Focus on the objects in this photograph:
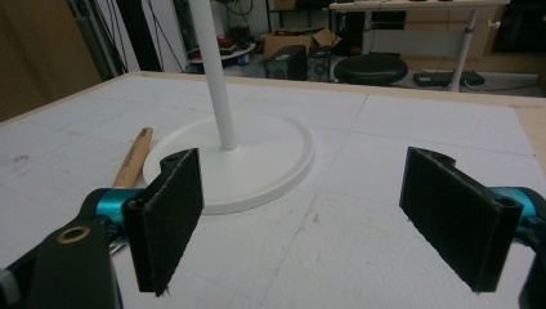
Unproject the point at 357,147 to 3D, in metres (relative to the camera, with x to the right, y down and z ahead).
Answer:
(0.103, -0.008, 0.341)

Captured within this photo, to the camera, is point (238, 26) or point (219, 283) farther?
point (238, 26)

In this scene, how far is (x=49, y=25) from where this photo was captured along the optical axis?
1558 millimetres

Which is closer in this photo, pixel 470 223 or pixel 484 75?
pixel 470 223

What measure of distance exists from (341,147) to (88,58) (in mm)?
2002

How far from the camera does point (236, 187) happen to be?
28.5 centimetres

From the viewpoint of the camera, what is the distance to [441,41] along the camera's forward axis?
5.661 feet

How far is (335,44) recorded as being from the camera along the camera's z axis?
2.58 m

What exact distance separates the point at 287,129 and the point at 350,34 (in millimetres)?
2566

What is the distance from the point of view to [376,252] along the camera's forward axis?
21.7 centimetres

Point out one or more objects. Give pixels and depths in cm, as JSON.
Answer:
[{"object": "disc", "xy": [258, 160], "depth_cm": 32.0}]

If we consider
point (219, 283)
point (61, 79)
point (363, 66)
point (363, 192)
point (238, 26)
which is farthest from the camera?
point (238, 26)

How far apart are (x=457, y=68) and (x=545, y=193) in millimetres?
1766

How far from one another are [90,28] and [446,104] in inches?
85.45

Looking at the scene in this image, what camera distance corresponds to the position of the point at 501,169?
0.28 meters

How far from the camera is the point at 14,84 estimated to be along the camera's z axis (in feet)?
4.69

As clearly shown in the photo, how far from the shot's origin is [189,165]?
92mm

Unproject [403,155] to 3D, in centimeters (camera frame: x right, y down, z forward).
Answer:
(15.0, 0.1, 31.9)
